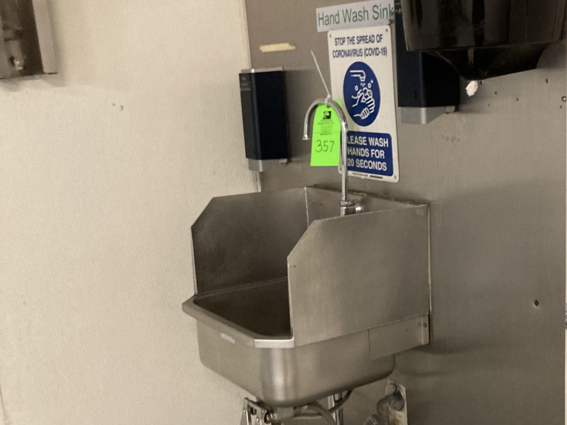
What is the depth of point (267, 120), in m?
1.832
